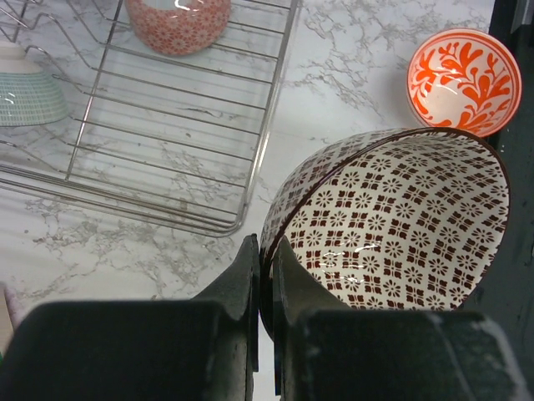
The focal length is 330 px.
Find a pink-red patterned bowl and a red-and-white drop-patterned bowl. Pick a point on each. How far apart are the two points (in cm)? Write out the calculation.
Pink-red patterned bowl: pixel (175, 28), depth ≈ 33.0 cm
Red-and-white drop-patterned bowl: pixel (464, 75), depth ≈ 36.1 cm
Gap across the image ≈ 31.5 cm
Depth gap = 36.1 - 33.0 = 3.1 cm
Total distance = sqrt(gap across the image^2 + depth gap^2) = sqrt(31.5^2 + 3.1^2) = 31.7 cm
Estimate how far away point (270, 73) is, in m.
0.387
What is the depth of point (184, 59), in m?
0.390
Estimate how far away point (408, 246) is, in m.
0.175
